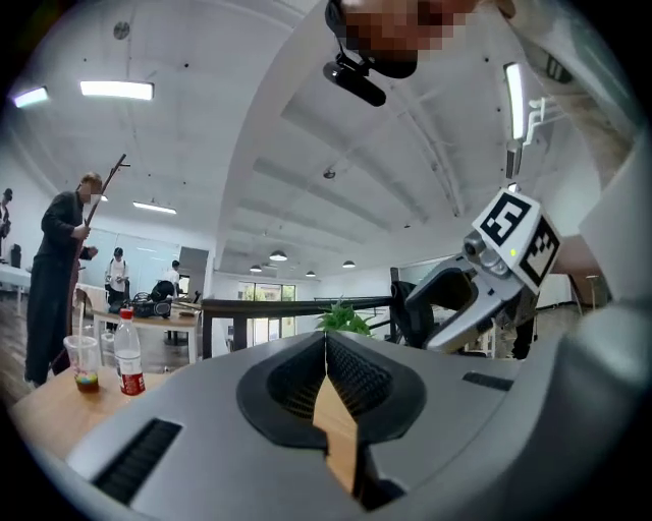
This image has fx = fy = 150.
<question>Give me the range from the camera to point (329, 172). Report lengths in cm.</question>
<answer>Point (329, 172) sits about 219.9 cm away.</answer>
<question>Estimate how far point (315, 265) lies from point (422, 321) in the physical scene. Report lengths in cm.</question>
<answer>Just about 636.3 cm.</answer>
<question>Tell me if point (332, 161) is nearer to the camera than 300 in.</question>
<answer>yep</answer>
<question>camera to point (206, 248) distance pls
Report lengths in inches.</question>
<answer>The camera is 157.7 in from point (206, 248).</answer>
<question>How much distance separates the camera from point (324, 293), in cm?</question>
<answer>Roughly 696.4 cm from the viewpoint.</answer>
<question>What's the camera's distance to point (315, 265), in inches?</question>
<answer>288.4 in.</answer>
